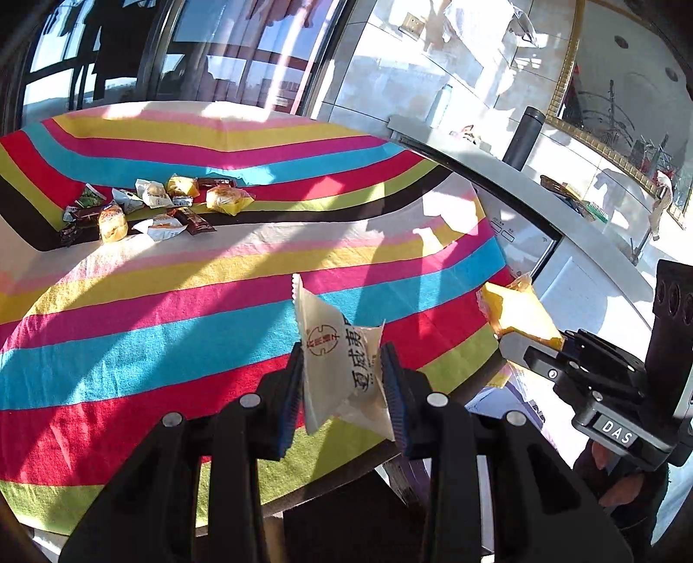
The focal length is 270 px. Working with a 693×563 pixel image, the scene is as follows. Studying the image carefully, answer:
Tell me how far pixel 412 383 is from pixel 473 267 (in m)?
0.475

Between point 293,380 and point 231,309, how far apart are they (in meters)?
0.187

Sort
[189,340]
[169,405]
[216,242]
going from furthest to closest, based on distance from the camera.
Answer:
[216,242], [189,340], [169,405]

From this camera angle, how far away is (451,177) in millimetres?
535

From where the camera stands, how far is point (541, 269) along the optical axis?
50.3cm

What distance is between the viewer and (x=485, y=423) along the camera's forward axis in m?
0.069

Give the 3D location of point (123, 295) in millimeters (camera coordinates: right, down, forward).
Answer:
(-227, 11, 203)

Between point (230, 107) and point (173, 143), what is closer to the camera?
point (173, 143)

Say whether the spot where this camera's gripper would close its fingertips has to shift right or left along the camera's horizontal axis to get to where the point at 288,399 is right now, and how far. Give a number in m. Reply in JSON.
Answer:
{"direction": "left", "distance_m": 0.018}

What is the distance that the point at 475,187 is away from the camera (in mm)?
540

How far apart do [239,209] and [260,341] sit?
0.835 feet

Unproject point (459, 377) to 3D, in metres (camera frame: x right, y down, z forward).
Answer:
(0.133, 0.108, 0.276)

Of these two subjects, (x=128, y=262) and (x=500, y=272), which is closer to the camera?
(x=128, y=262)

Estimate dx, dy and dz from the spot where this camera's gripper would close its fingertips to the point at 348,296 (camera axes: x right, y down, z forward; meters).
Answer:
(0.004, -0.020, 0.196)

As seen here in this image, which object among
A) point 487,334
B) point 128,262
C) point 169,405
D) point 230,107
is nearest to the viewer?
point 169,405

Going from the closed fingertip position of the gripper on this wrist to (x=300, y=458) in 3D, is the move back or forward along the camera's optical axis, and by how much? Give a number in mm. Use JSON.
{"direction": "forward", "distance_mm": 32}

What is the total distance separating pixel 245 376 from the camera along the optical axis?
199 mm

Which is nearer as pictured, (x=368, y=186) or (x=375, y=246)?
(x=375, y=246)

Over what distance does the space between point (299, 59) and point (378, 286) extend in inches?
34.97

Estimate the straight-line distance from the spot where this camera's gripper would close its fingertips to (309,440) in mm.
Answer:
98

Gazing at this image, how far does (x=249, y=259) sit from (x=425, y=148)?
25.21 inches

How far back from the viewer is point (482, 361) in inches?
12.26

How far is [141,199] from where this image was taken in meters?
0.292

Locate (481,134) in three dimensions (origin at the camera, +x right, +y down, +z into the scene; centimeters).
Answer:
(66.3, -72.6, 102.3)

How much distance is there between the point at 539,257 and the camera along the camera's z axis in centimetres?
45.0

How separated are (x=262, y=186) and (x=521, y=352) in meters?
0.531

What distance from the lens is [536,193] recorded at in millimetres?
456
